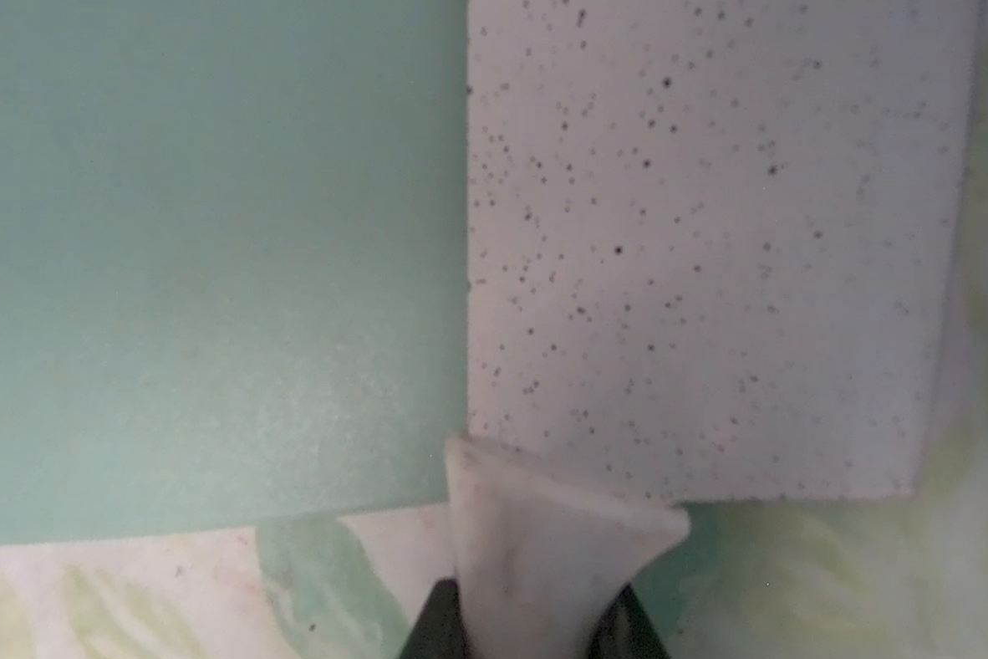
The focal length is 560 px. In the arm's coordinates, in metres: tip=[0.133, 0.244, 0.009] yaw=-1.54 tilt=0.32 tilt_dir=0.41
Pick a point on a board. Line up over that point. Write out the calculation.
Board: at (53, 149)
Spot straight below the gripper: (516, 594)
Error right in the image ≈ -0.074 m
Error up in the image ≈ 0.068 m
Image right, in the arm's axes = (cos(yaw), sin(yaw)) = (cos(-1.54), sin(-1.54)) = (0.031, -1.000)
Image up, in the arm's axes = (-sin(yaw), cos(yaw)) = (1.000, 0.031)
Move = error right * image right + error up * image up = -0.074 * (0.031, -1.000) + 0.068 * (1.000, 0.031) = (0.066, 0.076) m
New position = tip + move = (0.133, 0.244) + (0.066, 0.076) = (0.199, 0.320) m
Distance to move = sqrt(0.066^2 + 0.076^2) = 0.101 m
Lined up before the move (within 0.02 m)? 0.101 >= 0.02, so no
